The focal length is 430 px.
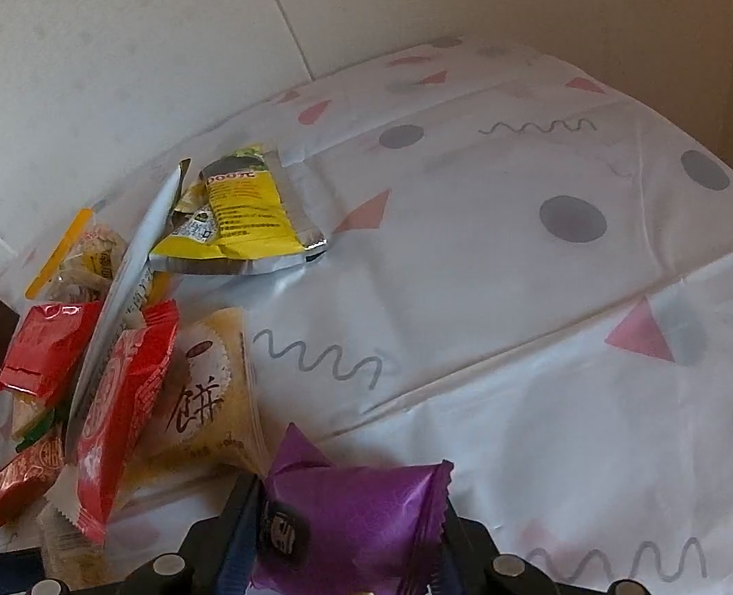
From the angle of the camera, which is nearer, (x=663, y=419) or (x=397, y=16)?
(x=663, y=419)

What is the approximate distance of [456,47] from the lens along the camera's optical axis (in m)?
0.318

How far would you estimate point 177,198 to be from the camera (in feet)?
0.668

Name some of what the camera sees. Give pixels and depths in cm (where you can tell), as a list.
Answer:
- purple snack packet [353,530]: 8.5 cm
- white wall [71,27]

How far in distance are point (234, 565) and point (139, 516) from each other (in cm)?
7.9

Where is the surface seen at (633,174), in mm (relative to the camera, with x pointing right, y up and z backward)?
(130, 65, -172)

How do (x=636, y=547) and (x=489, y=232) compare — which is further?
(x=489, y=232)

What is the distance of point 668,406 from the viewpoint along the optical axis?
10.6 cm

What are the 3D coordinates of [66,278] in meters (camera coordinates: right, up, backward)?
(-0.171, 0.017, -0.201)

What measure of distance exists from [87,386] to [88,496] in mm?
50

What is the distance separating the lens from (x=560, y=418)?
11.5cm

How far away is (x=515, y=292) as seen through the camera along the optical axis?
14.8 cm

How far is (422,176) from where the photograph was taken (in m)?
0.203

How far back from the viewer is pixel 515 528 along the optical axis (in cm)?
9.9

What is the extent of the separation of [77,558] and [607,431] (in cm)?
18.7

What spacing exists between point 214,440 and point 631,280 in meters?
0.157

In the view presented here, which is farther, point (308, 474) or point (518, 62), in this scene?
point (518, 62)

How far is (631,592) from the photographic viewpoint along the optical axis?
58 mm
